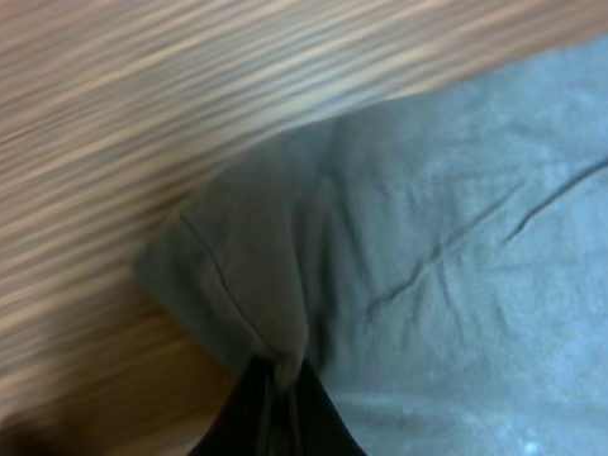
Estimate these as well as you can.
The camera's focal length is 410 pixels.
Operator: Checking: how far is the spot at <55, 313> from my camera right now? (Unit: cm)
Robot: 9.8
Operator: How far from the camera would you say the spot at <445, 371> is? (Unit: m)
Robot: 0.098
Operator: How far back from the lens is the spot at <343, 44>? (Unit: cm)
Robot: 10.0
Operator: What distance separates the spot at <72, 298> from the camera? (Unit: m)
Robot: 0.098
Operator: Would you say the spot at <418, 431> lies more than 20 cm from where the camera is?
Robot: no
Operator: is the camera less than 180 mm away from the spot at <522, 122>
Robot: yes
